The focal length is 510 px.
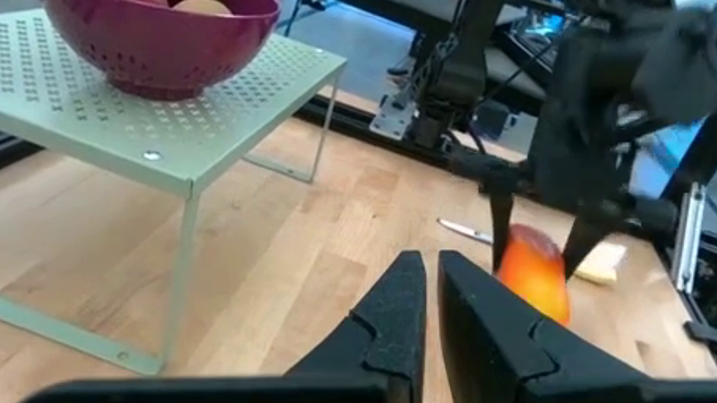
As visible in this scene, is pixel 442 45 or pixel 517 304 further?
pixel 442 45

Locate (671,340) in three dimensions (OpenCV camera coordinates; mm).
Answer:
(334, 148, 533)

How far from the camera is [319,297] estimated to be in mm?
448

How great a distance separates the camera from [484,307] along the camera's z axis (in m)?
0.08

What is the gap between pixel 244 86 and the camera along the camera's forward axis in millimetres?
400

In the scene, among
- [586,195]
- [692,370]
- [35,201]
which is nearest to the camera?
[586,195]

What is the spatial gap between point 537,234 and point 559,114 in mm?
111

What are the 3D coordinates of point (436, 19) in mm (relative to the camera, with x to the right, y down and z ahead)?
(169, -393, 1081)

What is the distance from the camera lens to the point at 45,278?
38.7 cm

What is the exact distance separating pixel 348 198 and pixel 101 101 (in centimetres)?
32.4

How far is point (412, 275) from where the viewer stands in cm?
9.2

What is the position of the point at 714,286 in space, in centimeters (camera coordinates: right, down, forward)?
(52.6, 12.6, 73.3)

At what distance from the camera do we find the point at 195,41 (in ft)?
0.96

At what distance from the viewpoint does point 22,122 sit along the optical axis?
27.7 cm

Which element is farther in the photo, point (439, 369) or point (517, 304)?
point (439, 369)

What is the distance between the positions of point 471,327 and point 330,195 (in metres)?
0.52

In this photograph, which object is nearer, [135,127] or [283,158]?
[135,127]

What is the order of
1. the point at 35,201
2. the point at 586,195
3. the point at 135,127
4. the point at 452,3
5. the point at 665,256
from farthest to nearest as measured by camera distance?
the point at 452,3, the point at 665,256, the point at 35,201, the point at 586,195, the point at 135,127

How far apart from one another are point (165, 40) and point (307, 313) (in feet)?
0.79

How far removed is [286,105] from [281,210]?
17.2 cm

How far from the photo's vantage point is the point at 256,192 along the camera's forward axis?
559 millimetres

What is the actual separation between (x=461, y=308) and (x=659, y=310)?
602mm

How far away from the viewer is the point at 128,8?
26.8cm
